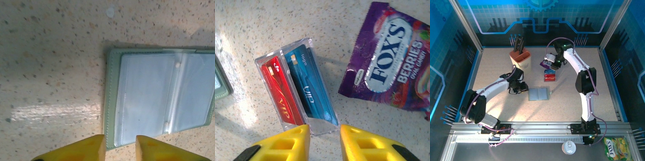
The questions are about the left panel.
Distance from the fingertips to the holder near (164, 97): 10.0cm.
